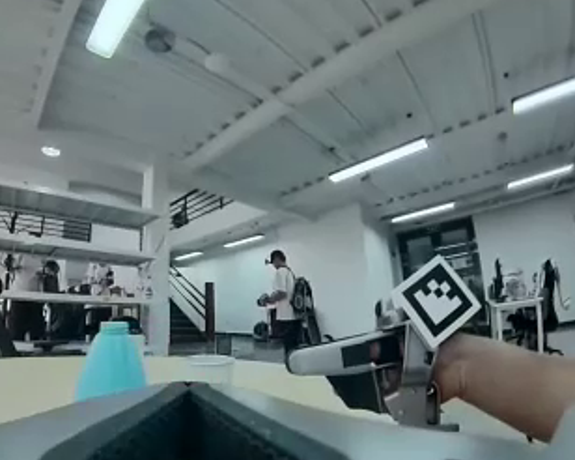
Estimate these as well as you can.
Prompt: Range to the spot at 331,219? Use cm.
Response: 564.6 cm.

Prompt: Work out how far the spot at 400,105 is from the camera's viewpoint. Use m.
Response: 3.061 m.

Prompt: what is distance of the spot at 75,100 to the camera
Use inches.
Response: 80.6 in.

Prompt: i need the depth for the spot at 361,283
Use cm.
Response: 524.5 cm.

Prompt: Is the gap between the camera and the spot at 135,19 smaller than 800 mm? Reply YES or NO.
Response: NO.

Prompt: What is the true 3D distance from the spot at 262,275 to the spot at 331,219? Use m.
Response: 1.791 m.

